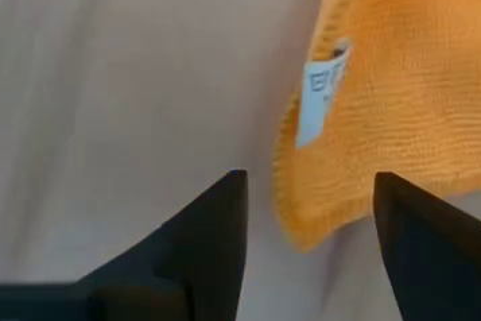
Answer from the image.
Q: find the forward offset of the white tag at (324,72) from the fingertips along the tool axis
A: About 1.2 centimeters.
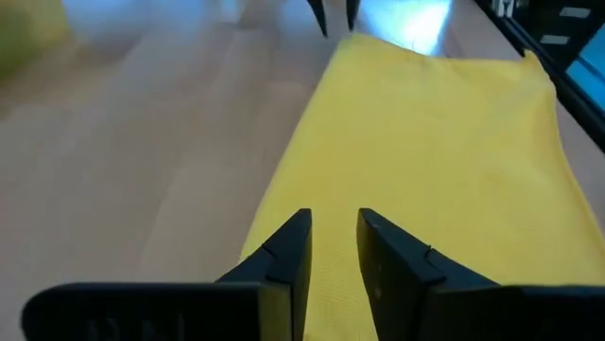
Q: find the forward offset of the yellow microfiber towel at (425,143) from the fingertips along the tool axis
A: About 12.8 centimeters.
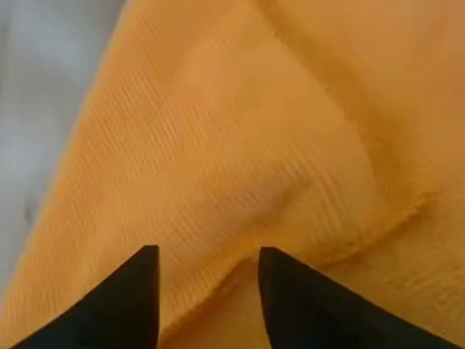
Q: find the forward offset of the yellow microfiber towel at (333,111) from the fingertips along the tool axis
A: About 2.6 centimeters.
